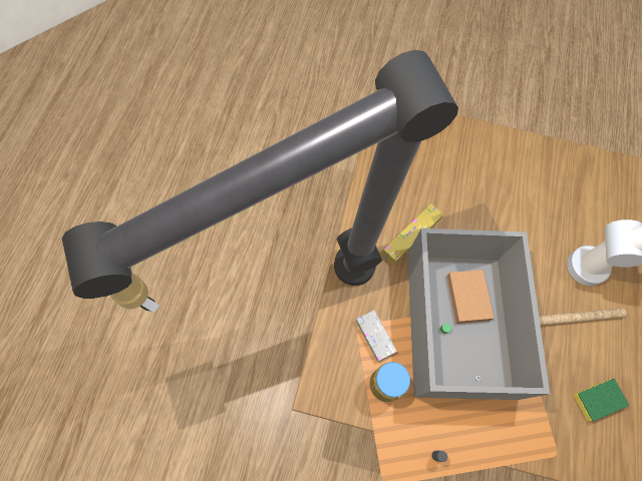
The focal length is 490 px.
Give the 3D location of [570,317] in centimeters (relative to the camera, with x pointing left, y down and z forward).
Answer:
(-64.7, 19.9, 127.2)

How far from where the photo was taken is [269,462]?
185.9 cm

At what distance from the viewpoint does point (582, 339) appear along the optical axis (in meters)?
1.278

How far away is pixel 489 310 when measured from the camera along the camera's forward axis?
1265 mm

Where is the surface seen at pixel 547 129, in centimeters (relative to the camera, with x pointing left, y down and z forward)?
(-113.7, -55.7, 246.5)

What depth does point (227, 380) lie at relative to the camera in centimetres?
196.6

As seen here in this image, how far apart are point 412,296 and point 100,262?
2.562ft

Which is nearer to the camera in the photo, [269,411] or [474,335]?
[474,335]

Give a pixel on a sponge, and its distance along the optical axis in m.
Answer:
(601,400), 1.195 m

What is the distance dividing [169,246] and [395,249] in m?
0.712

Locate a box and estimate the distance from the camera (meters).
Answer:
(375, 336), 1.240 meters

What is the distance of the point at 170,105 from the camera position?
8.026 ft

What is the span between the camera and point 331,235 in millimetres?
2212

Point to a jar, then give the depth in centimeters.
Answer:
(389, 382), 111.4 centimeters

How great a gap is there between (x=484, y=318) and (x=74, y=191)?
1.876m

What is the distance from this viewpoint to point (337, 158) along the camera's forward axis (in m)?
0.695

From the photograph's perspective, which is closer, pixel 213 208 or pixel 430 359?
pixel 213 208

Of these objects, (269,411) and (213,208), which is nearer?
(213,208)

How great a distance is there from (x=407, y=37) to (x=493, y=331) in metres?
1.924

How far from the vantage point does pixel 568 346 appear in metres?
1.270
